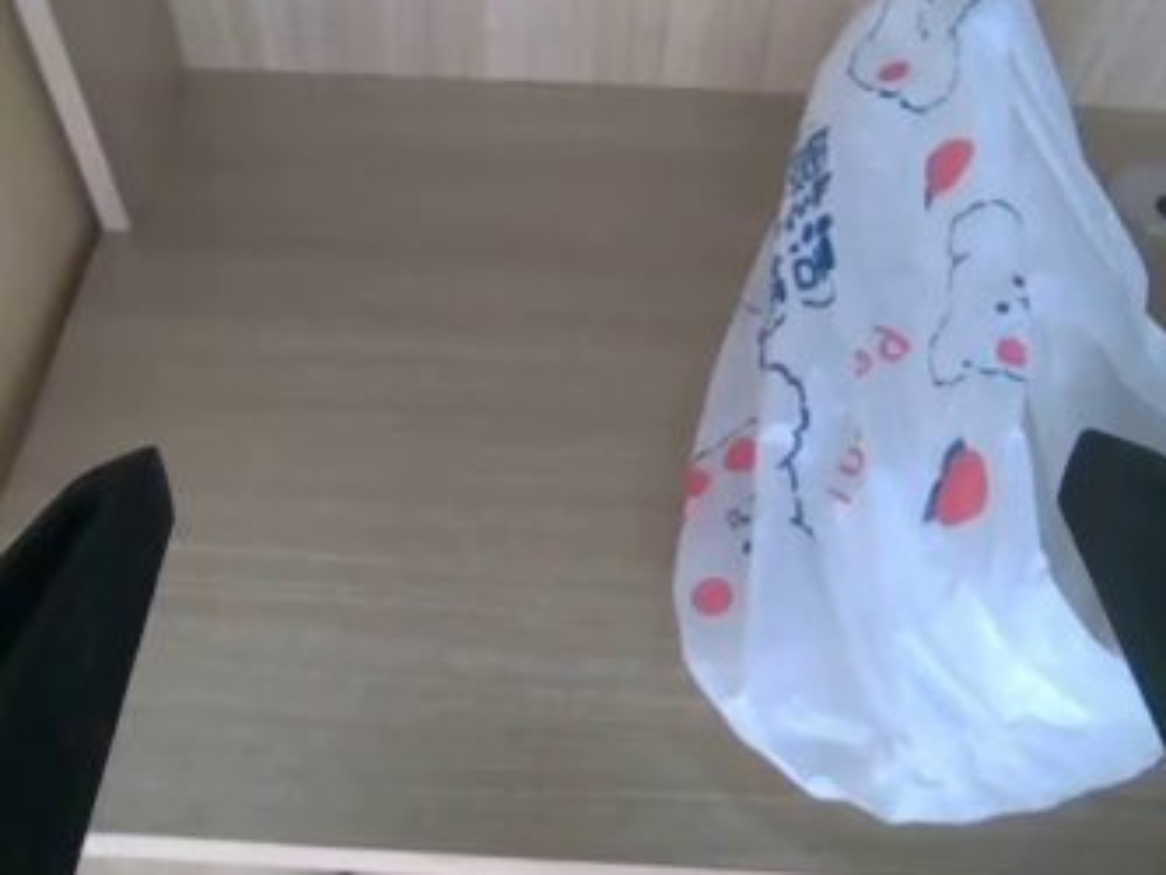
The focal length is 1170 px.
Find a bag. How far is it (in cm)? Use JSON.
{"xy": [943, 337], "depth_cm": 40.3}
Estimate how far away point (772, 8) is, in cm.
64.4
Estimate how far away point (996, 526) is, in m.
0.367
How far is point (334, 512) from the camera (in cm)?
52.4
